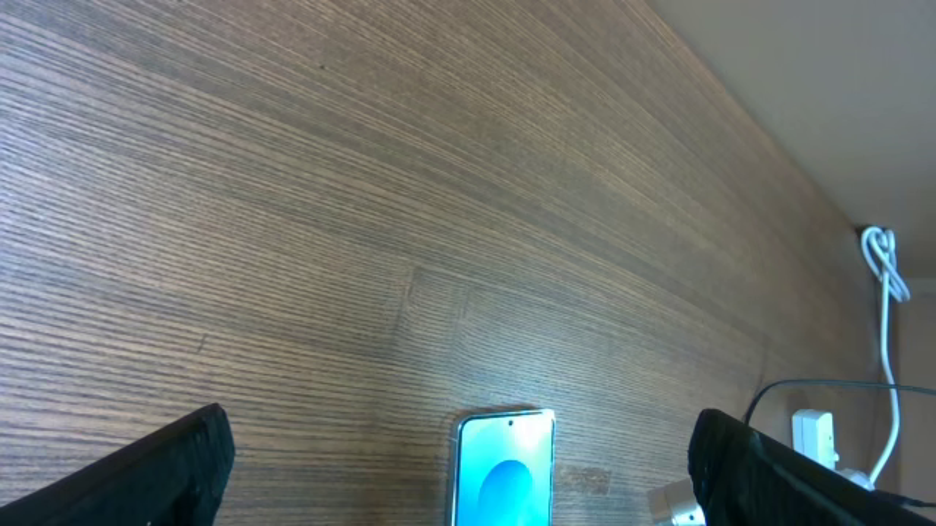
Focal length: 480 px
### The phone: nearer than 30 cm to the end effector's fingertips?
Yes.

